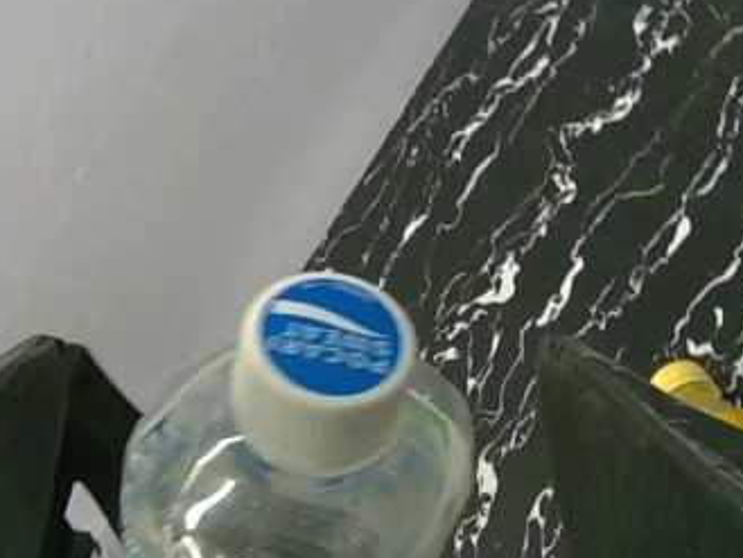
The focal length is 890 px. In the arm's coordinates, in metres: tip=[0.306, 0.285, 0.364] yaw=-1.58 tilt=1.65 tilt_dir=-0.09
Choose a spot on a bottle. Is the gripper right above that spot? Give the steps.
Bottle: at (294, 489)
Spot straight below the gripper: (305, 364)
Offset right in the picture ≈ -0.017 m
Offset up in the picture ≈ -0.010 m
Picture right, in the arm's axes = (cos(yaw), sin(yaw)) = (cos(-1.58), sin(-1.58)) = (-0.009, -1.000)
Picture up, in the arm's axes = (-sin(yaw), cos(yaw)) = (1.000, -0.009)
Move = offset right * picture right + offset up * picture up = -0.017 * (-0.009, -1.000) + (-0.010) * (1.000, -0.009) = (-0.010, 0.017) m
New position = tip + move = (0.306, 0.285) + (-0.010, 0.017) = (0.296, 0.302) m
Distance to move = sqrt((-0.010)^2 + 0.017^2) = 0.01972 m
Lined up (within 0.02 m)? 0.01972 < 0.02, so yes
